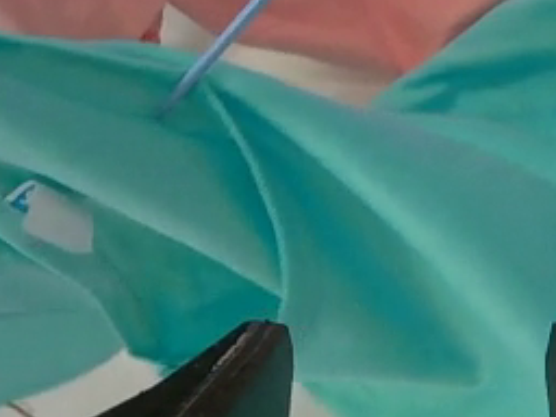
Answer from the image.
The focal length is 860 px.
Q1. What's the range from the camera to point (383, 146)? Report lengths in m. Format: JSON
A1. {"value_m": 0.261}

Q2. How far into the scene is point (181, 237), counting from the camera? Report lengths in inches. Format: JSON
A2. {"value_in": 10.1}

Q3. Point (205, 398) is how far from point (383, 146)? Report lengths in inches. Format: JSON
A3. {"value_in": 6.5}

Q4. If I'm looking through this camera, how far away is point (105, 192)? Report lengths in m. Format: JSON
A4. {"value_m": 0.246}

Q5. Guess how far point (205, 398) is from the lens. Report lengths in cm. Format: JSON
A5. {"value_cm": 10.6}

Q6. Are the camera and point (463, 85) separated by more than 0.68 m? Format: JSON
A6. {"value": false}

